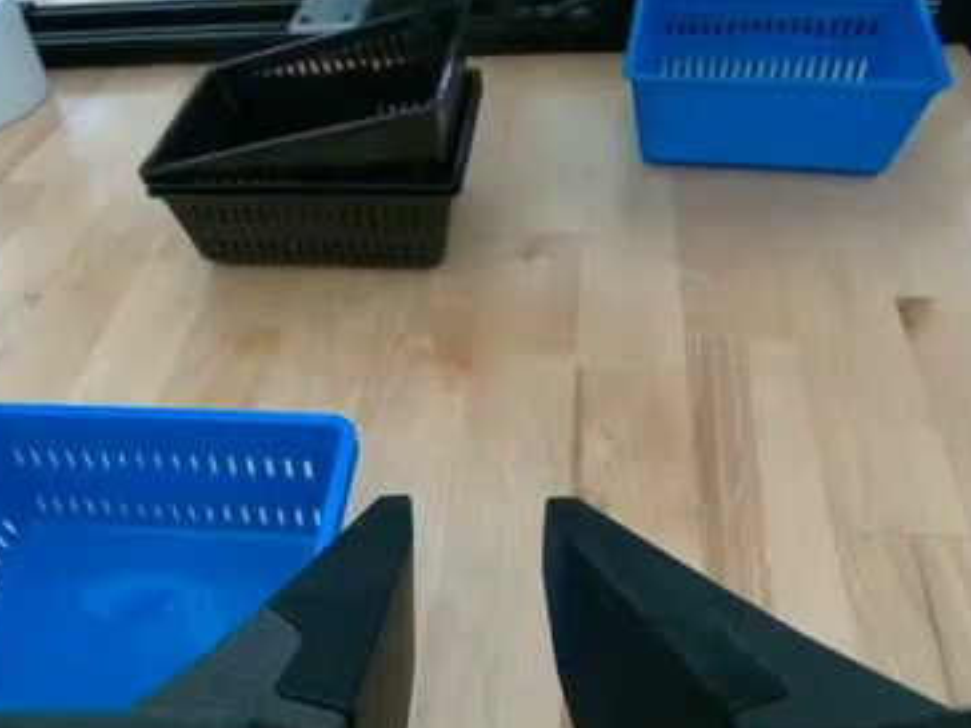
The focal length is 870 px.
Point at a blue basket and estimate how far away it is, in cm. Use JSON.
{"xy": [756, 41], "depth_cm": 52.2}
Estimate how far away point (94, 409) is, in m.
0.308
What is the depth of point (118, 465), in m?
0.319
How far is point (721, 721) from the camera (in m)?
0.060
